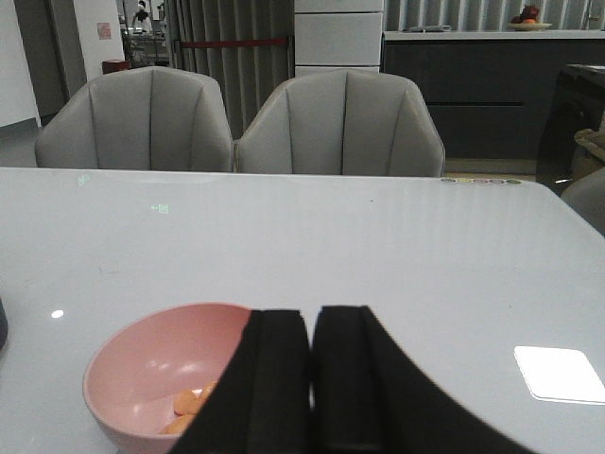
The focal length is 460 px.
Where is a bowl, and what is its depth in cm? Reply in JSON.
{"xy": [180, 349], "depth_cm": 37.6}
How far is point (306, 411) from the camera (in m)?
0.079
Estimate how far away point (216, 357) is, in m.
0.380
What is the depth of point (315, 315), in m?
0.465
